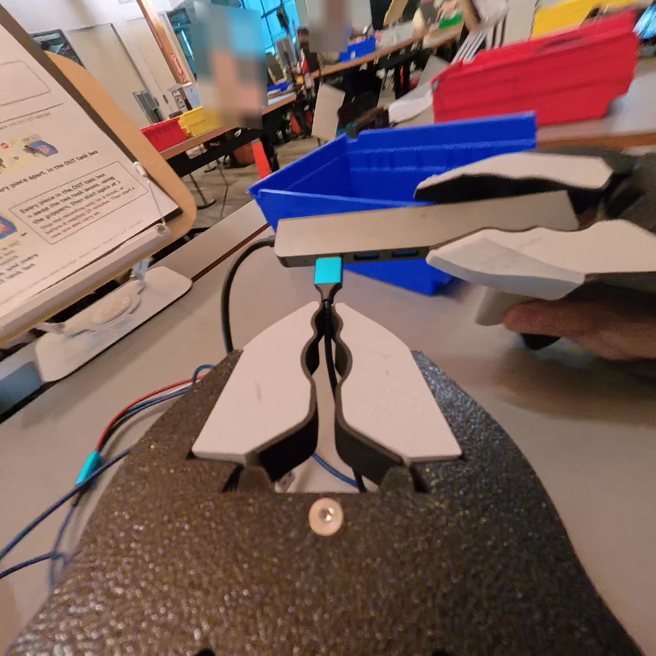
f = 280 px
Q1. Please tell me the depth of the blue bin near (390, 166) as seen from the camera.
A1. 43.4 cm

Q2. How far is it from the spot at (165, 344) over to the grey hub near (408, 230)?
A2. 34.0 cm

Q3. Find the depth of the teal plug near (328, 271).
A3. 13.2 cm

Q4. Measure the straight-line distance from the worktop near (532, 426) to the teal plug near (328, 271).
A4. 17.1 cm

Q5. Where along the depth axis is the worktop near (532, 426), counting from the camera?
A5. 18.2 cm

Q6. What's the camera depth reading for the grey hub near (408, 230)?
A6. 12.9 cm

